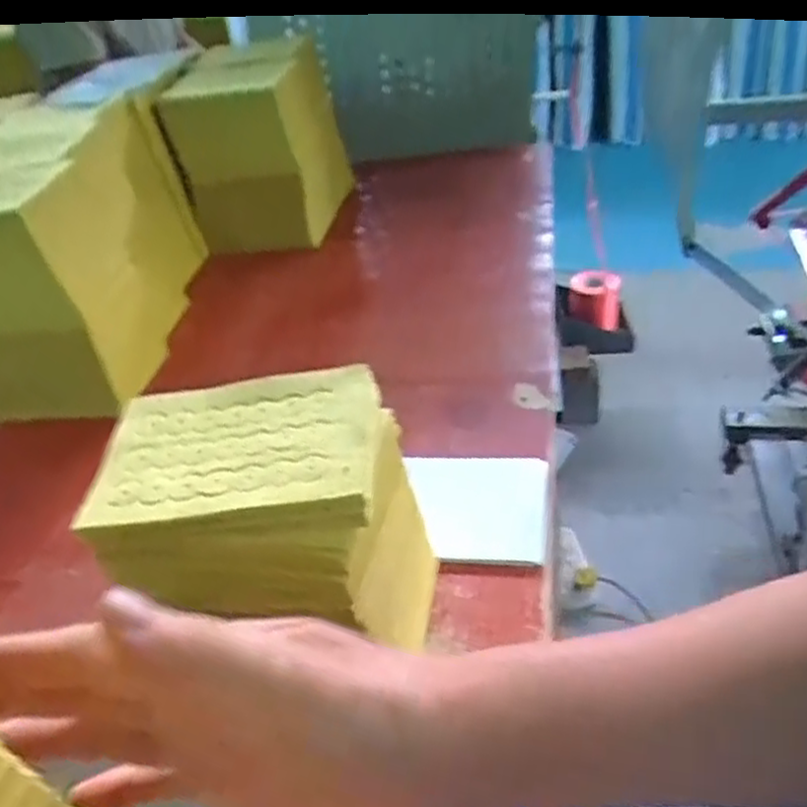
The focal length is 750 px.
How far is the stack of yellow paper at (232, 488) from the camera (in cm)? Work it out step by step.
Edges: (71, 527), (425, 527)
True span ~ 22.8 cm
Span in the image = 425 - 71 = 354 px
Depth = focal length * true span / span in the image = 750 * 22.8 / 354 = 48.3 cm
